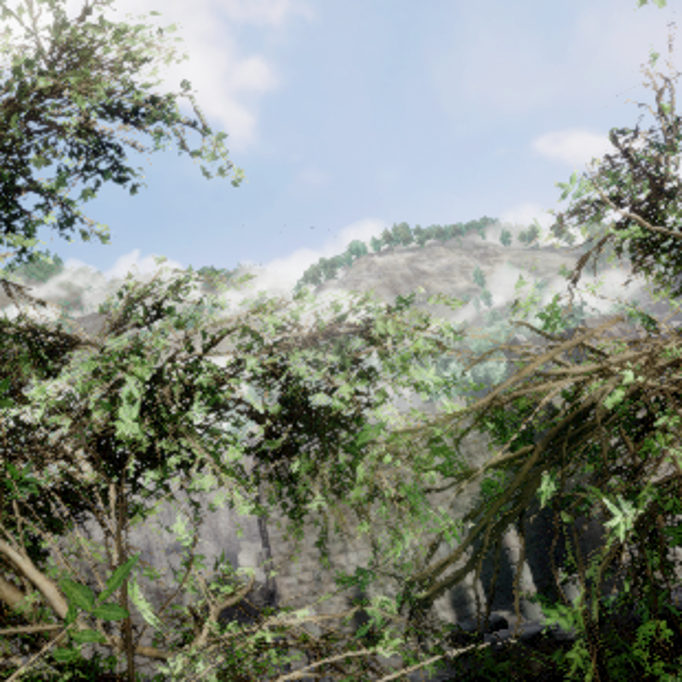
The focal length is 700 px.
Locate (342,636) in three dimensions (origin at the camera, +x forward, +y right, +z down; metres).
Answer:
(2.04, -0.02, 0.77)

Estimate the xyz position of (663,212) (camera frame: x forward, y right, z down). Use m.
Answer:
(7.04, 3.04, -1.28)

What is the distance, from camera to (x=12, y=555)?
4.73 feet

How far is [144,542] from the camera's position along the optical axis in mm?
72344

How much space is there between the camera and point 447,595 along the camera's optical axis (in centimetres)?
2698

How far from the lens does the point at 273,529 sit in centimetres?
2592

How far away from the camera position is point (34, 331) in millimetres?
7483

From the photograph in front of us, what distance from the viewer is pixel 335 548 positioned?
26.5 m

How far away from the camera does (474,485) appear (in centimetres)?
2783

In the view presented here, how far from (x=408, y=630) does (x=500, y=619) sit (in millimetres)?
6094

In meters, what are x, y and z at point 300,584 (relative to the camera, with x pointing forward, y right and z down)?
(25.84, -1.61, 8.18)

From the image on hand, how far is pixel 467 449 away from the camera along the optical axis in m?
28.0

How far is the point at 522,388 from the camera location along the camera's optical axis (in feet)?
6.59

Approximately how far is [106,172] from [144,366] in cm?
283
